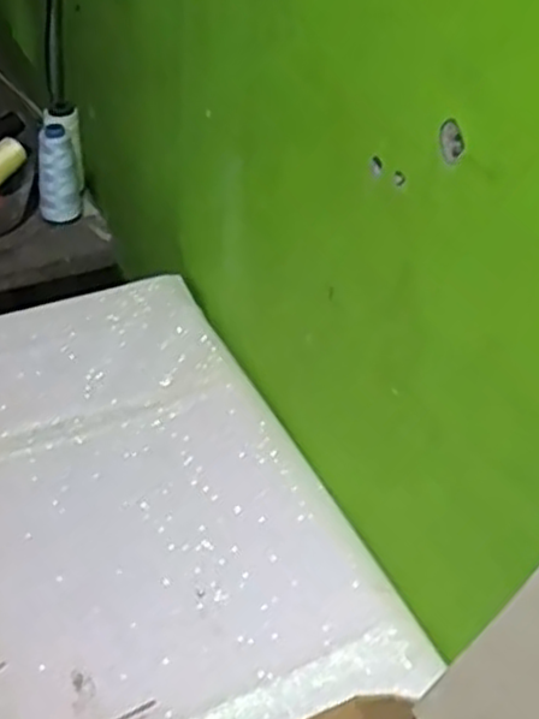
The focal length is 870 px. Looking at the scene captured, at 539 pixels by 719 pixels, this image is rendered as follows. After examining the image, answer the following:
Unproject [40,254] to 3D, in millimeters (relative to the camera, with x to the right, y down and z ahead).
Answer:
(-247, -113, 918)

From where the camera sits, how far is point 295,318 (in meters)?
0.68

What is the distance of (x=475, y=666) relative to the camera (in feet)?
1.48

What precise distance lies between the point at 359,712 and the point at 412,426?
17.4 centimetres

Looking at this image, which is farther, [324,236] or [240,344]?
[240,344]

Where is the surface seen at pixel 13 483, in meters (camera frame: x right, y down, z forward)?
(-0.203, 0.097, 0.701)

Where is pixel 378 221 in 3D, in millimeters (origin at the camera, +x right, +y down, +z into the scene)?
(68, -87, 545)

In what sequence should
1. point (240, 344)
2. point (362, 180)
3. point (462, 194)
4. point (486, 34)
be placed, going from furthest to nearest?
point (240, 344) > point (362, 180) > point (462, 194) > point (486, 34)

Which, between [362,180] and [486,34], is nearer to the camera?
[486,34]

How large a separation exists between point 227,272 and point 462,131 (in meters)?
0.37

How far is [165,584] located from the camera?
643mm

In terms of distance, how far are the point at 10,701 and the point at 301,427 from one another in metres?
0.29

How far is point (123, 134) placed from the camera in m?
1.00

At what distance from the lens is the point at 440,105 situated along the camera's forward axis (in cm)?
45.6

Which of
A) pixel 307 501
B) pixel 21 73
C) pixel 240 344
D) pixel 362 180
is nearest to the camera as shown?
pixel 362 180

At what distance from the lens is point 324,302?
63.9cm

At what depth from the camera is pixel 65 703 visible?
1.897 ft

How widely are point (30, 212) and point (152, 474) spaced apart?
1.283ft

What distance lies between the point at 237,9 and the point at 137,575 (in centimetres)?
42.5

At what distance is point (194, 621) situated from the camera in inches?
24.59

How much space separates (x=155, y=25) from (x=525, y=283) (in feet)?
1.74

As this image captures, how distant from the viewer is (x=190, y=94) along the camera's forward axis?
771 millimetres

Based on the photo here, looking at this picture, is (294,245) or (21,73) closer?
(294,245)
